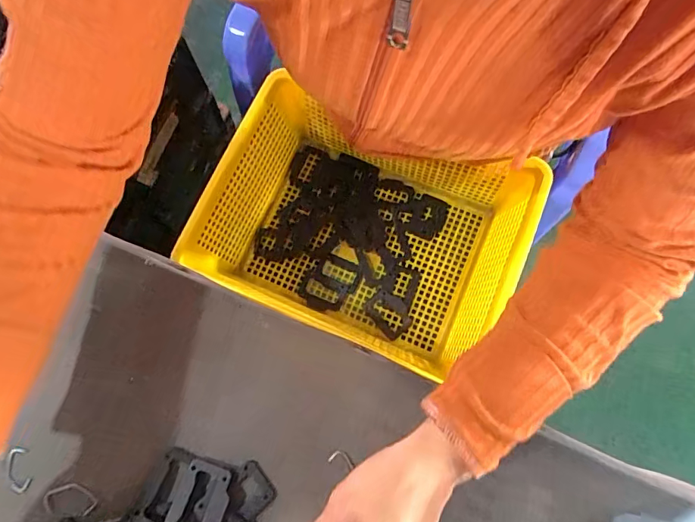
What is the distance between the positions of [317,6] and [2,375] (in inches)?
10.89

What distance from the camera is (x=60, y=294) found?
295mm

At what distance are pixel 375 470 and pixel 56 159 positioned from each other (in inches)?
10.89

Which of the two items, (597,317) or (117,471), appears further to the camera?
(117,471)

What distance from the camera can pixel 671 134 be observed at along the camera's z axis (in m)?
0.222

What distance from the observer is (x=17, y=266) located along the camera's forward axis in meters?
0.270

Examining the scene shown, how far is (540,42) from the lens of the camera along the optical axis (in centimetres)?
20.2

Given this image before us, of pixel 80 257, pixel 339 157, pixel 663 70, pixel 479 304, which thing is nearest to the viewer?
pixel 663 70

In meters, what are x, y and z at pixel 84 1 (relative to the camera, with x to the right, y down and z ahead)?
(-0.127, -0.125, 0.211)

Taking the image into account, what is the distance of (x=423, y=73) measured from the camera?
239 mm

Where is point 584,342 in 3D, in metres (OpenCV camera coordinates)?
(0.152, 0.052, 0.279)

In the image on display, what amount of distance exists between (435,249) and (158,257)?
0.296 meters

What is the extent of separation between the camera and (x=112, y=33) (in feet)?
0.755

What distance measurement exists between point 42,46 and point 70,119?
0.044 meters

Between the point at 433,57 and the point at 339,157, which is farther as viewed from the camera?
the point at 339,157

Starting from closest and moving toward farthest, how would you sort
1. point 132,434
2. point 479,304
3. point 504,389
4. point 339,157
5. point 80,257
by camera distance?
point 504,389
point 80,257
point 132,434
point 479,304
point 339,157

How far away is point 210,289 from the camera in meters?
0.373

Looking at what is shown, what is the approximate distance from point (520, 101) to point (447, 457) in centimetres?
20.9

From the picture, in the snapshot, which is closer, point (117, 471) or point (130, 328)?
point (117, 471)

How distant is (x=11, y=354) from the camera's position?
0.884 feet

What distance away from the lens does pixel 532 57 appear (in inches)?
8.27

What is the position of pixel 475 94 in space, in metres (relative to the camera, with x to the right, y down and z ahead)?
(0.073, -0.095, 0.246)

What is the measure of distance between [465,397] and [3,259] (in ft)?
0.952
